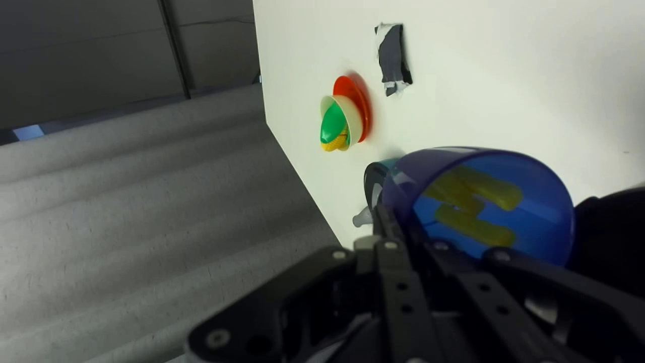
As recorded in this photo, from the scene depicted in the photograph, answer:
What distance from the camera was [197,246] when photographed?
1.339 metres

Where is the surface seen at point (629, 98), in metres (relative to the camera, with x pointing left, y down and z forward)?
(-0.181, -0.050, 0.219)

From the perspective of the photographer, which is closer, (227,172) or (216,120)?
(227,172)

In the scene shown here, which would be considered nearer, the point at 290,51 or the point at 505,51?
the point at 505,51

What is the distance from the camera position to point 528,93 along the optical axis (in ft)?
0.918

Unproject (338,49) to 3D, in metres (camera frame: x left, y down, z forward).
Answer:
(-0.022, -0.197, 0.547)

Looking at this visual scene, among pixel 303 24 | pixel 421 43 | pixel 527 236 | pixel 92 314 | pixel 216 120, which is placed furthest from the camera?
pixel 216 120

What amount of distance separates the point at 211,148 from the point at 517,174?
1.693 meters

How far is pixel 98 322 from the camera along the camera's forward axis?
1139mm

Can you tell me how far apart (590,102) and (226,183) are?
1.459m

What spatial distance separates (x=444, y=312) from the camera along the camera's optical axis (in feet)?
0.331

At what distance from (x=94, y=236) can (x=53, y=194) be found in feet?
1.049

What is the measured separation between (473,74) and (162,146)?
1661mm

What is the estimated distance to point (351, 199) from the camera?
686mm

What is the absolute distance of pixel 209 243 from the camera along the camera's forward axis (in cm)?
135.0

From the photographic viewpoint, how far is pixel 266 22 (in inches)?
32.48

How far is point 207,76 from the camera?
3818 millimetres
